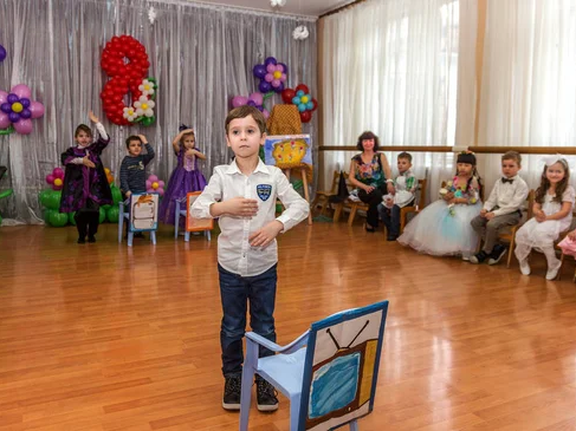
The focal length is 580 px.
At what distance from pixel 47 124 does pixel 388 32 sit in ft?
14.8

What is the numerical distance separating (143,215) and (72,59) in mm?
2931

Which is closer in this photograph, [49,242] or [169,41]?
[49,242]

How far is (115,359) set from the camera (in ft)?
9.25

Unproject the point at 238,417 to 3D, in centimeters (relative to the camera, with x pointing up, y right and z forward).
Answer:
(-77, -19, 223)

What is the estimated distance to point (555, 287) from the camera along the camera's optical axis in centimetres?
421

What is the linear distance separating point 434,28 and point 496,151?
175 centimetres

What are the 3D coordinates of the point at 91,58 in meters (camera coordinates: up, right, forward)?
(2.05, -2.55, 7.67)

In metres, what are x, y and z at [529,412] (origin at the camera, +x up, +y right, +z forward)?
(-0.77, 0.94, 2.21)

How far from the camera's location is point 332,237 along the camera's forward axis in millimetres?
6429

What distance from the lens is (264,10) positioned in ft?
28.1

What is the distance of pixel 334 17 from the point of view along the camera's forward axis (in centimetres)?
860

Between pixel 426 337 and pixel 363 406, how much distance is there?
1.36 metres

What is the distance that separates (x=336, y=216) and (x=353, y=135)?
54.8 inches

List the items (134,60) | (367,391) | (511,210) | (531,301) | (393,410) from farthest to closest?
(134,60)
(511,210)
(531,301)
(393,410)
(367,391)

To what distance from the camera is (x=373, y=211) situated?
22.2ft

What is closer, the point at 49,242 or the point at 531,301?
the point at 531,301

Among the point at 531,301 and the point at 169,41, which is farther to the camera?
the point at 169,41

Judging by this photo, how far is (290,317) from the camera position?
11.4ft

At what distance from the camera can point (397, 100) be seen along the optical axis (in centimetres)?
726

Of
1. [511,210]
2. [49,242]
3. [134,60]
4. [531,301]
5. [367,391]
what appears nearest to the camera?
[367,391]

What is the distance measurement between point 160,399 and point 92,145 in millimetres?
4156

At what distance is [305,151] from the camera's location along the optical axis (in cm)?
784
